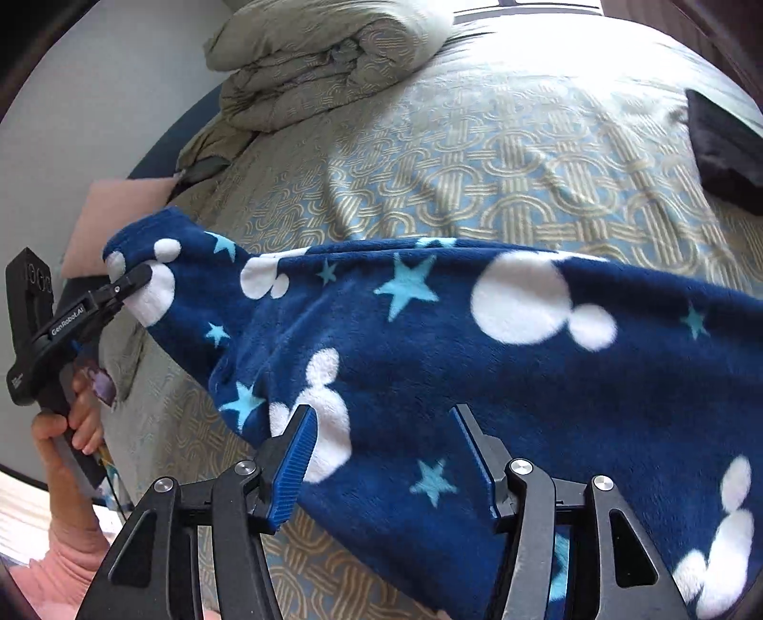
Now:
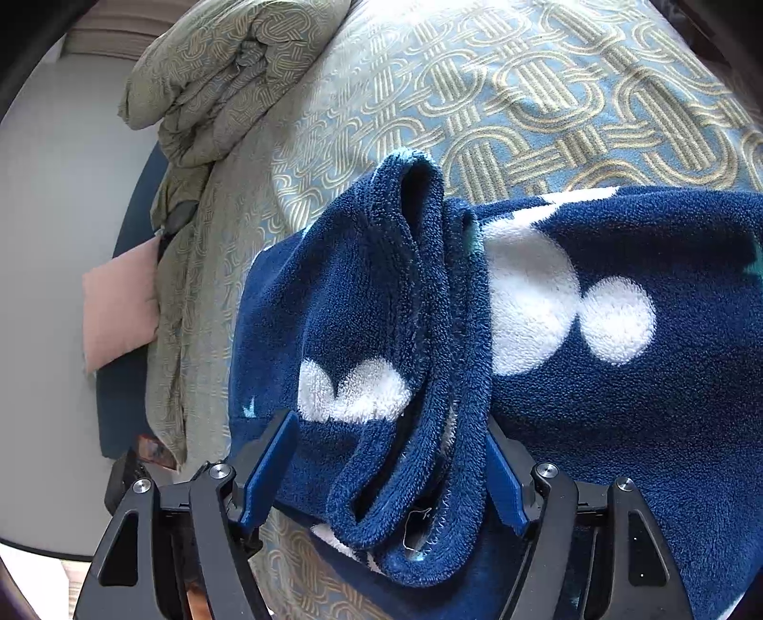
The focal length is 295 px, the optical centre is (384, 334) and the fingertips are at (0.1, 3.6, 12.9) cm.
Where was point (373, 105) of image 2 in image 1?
[444, 146]
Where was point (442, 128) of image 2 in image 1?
[497, 185]
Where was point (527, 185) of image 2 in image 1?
[547, 243]
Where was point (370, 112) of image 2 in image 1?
[440, 150]
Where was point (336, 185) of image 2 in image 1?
[392, 195]
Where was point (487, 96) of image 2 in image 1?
[538, 175]
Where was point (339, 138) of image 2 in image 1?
[404, 159]
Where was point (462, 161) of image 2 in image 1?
[505, 214]
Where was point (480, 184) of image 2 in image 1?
[514, 233]
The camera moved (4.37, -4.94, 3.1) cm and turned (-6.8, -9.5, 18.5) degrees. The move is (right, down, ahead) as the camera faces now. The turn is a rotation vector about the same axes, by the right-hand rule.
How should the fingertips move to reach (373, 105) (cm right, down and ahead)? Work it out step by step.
Same point in image 1: (444, 146)
Lens distortion: large, but it mostly cancels out here
Corrected for the turn = (444, 146) rotated by (6.8, 9.5, -18.5) degrees = (426, 66)
Shift in x = 426 - 373 = 53 px
Pixels from centre = 426 - 384 = 42 px
Depth = (focal length * move right - pixels from centre * move ahead) / shift = (295 * 4.37 - 42 * 3.1) / 53 = (1289.15 - 130.2) / 53 = 1158.95 / 53 = 21.9 cm
Right of the camera: about -1.1 cm
Down from the camera: about -22.0 cm
From the fingertips = (right, down, depth) - fingertips = (-1.1, -22.0, 21.9) - (0.1, 3.6, 12.9) = (-1.2, -25.6, 9.0) cm
If I closed now, would that point be between the fingertips? no
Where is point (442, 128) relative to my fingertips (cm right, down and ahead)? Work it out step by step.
Same point in image 1: (497, 185)
Lens distortion: large, but it mostly cancels out here
Corrected for the turn = (497, 185) rotated by (6.8, 9.5, -18.5) degrees = (499, 83)
Shift in x = 499 - 442 = 57 px
Pixels from centre = 499 - 384 = 115 px
Depth = (focal length * move right - pixels from centre * move ahead) / shift = (295 * 4.37 - 115 * 3.1) / 57 = (1289.15 - 356.5) / 57 = 932.65 / 57 = 16.4 cm
Right of the camera: about 4.0 cm
Down from the camera: about -14.2 cm
From the fingertips = (right, down, depth) - fingertips = (4.0, -14.2, 16.4) - (0.1, 3.6, 12.9) = (3.9, -17.8, 3.5) cm
If I closed now, would that point be between the fingertips? no
